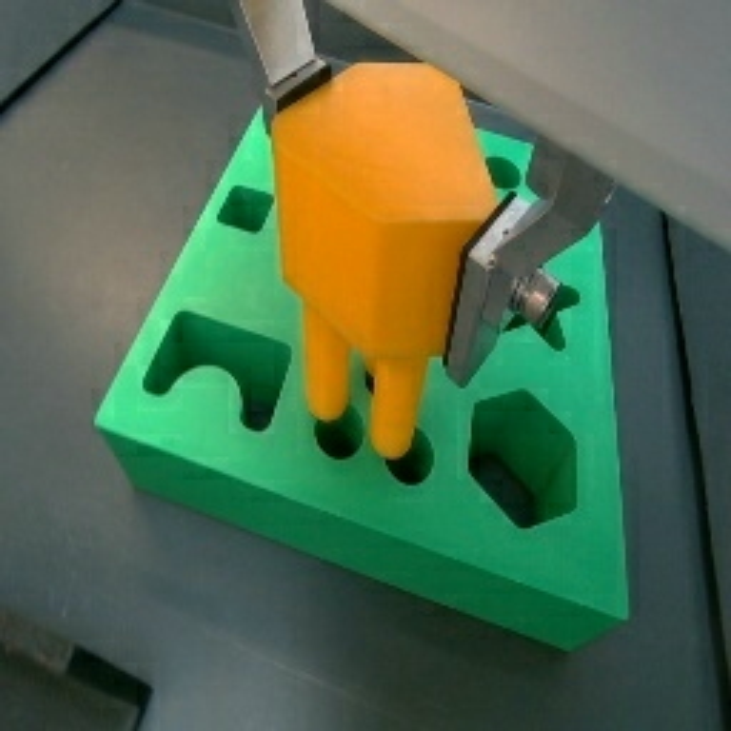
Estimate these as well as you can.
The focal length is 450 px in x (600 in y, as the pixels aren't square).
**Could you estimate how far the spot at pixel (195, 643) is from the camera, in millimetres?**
201 millimetres

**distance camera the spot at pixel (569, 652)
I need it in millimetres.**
210 millimetres

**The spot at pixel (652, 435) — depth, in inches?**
11 inches

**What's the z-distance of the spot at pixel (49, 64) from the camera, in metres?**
0.40 metres

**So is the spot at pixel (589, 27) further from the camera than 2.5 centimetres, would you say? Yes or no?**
yes

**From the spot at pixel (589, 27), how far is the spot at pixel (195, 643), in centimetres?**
22 centimetres

